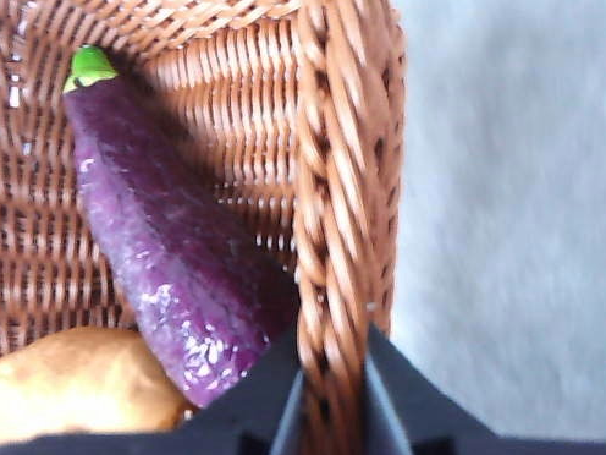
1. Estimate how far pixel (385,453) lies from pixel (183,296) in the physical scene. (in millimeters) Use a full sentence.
The Euclidean distance from pixel (183,296) to pixel (385,453) measures 102 millimeters.
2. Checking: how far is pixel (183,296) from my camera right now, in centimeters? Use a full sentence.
The estimated depth of pixel (183,296) from the camera is 16.6 centimeters.
